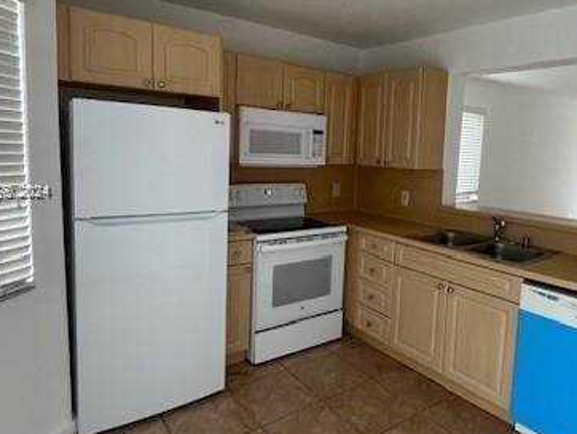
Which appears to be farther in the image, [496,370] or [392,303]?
[392,303]

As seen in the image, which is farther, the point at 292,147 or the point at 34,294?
the point at 292,147

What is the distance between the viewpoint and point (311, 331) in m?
3.16

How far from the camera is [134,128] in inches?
84.6

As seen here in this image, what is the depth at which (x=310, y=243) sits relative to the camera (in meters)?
3.01

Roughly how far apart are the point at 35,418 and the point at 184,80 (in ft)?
6.01

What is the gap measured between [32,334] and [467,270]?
7.34 feet

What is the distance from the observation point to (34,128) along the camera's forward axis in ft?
6.34

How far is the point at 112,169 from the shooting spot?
7.01ft

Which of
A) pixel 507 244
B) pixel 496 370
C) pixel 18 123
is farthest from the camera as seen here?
pixel 507 244

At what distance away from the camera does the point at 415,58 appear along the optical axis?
11.2 ft

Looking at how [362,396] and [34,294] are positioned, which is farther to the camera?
[362,396]

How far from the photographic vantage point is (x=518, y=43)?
104 inches

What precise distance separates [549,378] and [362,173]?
7.97 ft

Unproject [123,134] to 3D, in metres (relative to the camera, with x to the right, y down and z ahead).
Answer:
(-0.78, -0.41, 2.13)

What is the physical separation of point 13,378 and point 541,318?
2.45 m

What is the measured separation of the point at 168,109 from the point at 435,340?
2.13 metres

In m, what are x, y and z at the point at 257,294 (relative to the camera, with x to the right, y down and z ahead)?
(-0.18, 0.51, 2.88)

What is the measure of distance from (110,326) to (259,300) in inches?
37.0

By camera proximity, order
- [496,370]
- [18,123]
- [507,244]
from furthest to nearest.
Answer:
1. [507,244]
2. [496,370]
3. [18,123]

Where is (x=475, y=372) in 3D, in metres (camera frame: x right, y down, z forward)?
(1.13, 0.92, 2.41)

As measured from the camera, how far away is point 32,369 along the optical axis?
2060 millimetres

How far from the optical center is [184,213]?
7.71ft
